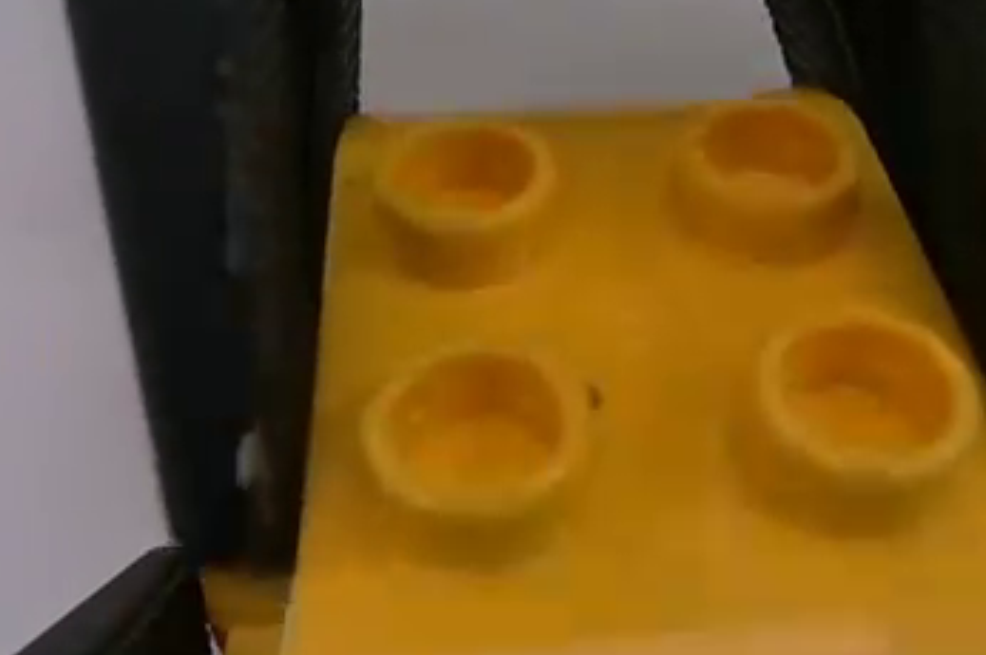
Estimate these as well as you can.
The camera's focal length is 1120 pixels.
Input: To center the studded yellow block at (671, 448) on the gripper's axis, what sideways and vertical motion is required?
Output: 0.005m to the right, 0.040m up
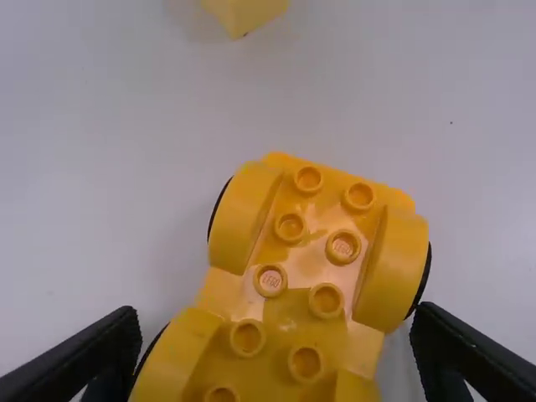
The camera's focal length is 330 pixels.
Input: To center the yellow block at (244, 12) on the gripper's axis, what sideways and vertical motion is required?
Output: 0.014m to the left, 0.085m up
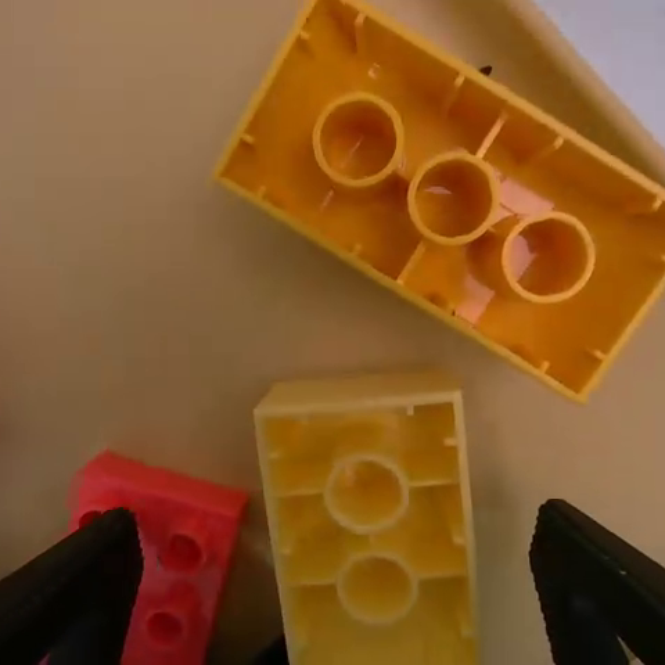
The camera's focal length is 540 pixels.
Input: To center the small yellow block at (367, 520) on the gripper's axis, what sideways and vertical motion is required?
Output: 0.005m to the right, 0.011m up
